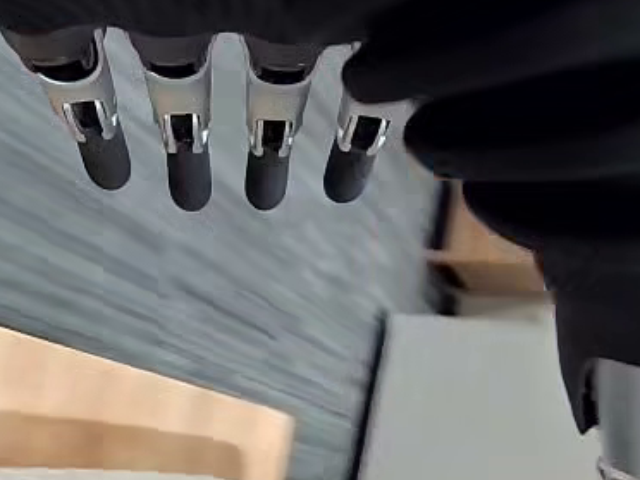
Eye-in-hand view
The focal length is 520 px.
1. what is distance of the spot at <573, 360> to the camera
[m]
approximately 0.112 m
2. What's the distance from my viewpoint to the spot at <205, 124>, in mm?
approximately 164 mm
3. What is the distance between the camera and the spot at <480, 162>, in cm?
approximately 7.6 cm
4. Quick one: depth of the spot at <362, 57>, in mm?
approximately 77 mm
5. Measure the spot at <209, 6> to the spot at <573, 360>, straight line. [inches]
approximately 3.9 in
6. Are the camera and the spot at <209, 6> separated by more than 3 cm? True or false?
true
